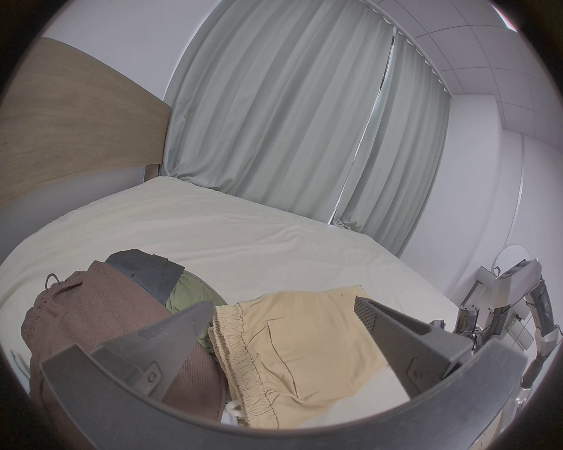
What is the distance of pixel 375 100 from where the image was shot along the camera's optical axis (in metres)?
0.99

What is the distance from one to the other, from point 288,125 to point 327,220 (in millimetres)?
860

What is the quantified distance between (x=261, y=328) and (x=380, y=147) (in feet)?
5.10

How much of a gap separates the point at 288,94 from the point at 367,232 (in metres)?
1.53

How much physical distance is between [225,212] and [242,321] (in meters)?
0.59

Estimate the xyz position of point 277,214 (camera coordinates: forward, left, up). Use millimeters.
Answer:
(1005, 28, 72)

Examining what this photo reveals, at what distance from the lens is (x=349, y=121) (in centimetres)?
102.2

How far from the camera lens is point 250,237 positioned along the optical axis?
1.825 ft

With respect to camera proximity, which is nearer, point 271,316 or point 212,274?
point 271,316

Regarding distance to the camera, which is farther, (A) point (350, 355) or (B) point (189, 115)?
(B) point (189, 115)

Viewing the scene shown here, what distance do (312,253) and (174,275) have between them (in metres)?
0.51

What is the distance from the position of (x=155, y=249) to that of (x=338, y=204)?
1.34 meters

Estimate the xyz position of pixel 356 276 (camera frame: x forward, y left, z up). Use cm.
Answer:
(55.2, -29.8, -20.3)

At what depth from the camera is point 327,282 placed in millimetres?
449

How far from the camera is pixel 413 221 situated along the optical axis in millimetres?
1578

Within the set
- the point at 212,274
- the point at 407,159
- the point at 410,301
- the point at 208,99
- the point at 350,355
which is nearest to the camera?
the point at 350,355

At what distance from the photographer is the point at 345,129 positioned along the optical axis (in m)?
1.04

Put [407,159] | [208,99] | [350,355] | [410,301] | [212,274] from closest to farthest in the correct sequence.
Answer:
[350,355], [212,274], [410,301], [208,99], [407,159]

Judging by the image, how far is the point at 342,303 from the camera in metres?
0.34

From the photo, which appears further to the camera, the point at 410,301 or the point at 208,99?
the point at 208,99

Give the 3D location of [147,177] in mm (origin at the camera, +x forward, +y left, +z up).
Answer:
(769, 875, 313)

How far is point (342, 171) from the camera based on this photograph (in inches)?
46.61

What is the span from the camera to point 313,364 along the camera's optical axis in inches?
6.56
